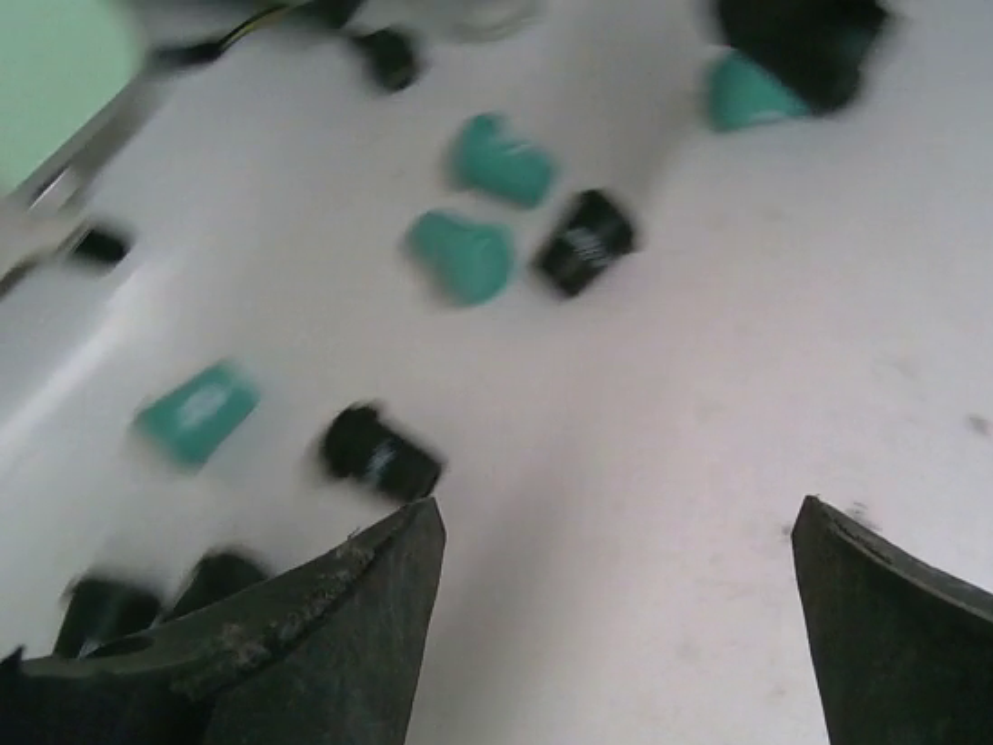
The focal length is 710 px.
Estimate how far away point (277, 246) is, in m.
0.35
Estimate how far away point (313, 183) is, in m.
0.36
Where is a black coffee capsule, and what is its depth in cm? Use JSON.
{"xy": [592, 235], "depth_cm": 30.3}
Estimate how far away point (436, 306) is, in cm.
33.2
